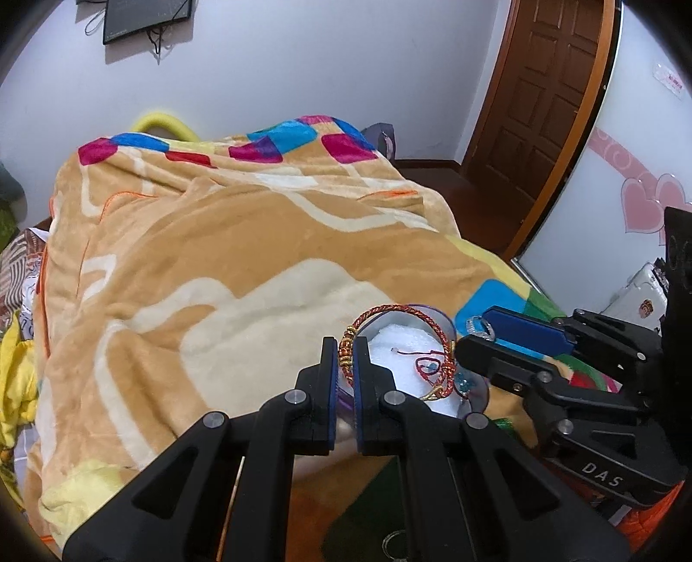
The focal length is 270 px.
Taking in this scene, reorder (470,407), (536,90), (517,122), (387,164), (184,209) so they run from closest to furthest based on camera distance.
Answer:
1. (470,407)
2. (184,209)
3. (387,164)
4. (536,90)
5. (517,122)

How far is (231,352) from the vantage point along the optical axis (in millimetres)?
175

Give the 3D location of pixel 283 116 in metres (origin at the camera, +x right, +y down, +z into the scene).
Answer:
(-0.311, -0.813, 1.124)

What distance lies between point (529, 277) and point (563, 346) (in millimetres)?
1213

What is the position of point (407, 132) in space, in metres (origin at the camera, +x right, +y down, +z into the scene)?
(0.407, -0.972, 1.544)

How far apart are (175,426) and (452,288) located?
0.855ft

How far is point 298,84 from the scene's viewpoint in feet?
3.345

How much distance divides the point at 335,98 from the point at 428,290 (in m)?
1.337

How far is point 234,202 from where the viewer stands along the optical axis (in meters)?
0.245

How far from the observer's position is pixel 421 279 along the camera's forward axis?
24.8 cm

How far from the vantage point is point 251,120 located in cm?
106.5

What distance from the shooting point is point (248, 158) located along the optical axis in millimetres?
532

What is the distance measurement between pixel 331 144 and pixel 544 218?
96.9cm

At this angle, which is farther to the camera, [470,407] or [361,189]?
[361,189]

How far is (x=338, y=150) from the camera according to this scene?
0.565 metres

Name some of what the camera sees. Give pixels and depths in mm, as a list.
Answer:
- purple heart-shaped jewelry box [474, 391]: 142 mm

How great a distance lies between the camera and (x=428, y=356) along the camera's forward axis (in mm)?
175

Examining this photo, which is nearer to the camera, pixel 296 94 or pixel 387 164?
pixel 387 164
